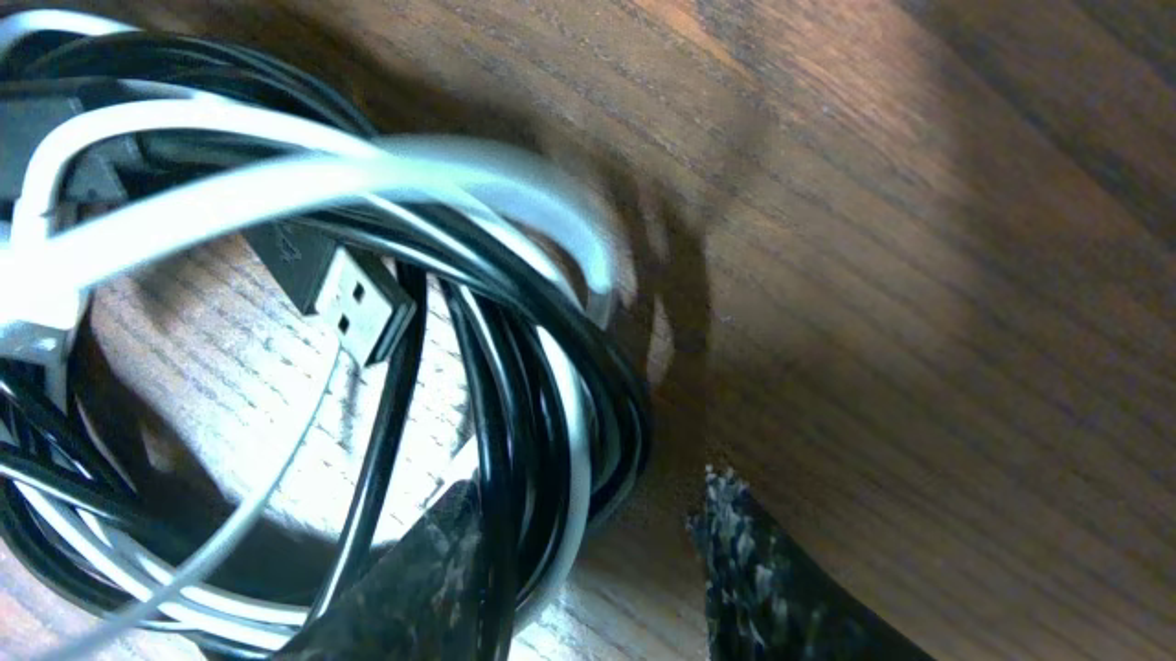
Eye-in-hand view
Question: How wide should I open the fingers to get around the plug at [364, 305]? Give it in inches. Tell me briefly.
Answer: The estimated width of the plug at [364, 305] is 0.6 inches.

